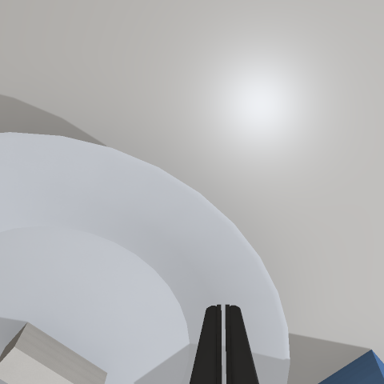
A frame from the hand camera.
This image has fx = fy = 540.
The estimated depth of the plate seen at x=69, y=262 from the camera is 10.8 inches.
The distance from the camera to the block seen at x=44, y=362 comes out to 10.8 inches.
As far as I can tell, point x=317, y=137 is 9.9 inches from the camera.
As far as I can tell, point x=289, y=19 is 9.1 inches from the camera.
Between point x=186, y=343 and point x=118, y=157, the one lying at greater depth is point x=186, y=343.
